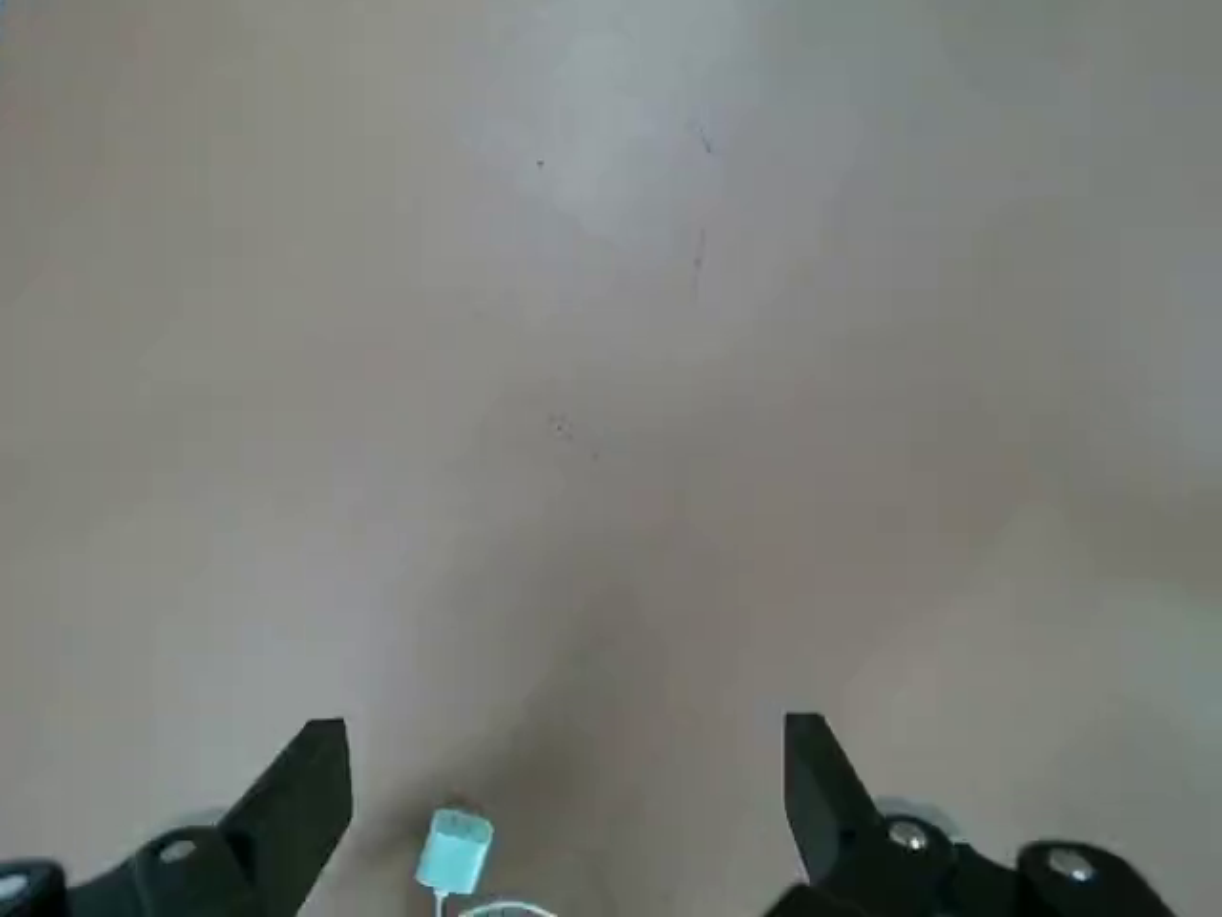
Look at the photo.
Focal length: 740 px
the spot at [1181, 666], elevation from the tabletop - 0.0 inches
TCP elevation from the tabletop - 12.9 inches
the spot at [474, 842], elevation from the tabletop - 1.0 inches
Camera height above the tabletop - 18.5 inches
